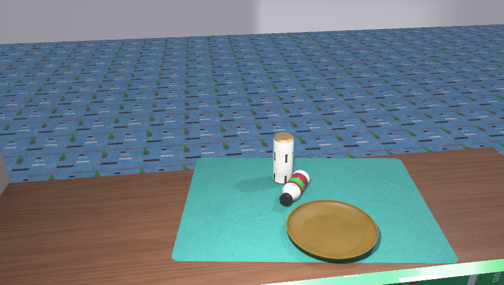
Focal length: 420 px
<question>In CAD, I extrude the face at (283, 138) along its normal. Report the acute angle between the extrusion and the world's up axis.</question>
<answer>2 degrees</answer>
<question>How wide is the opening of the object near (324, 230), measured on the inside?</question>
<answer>20 cm</answer>
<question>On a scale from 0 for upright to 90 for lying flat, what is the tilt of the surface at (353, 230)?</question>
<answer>90 degrees</answer>
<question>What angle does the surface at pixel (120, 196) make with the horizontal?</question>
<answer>0 degrees</answer>
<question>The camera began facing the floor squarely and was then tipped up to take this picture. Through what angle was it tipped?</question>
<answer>62 degrees</answer>
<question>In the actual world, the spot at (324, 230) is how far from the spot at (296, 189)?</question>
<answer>13 cm</answer>
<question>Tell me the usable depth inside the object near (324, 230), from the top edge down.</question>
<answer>2 cm</answer>
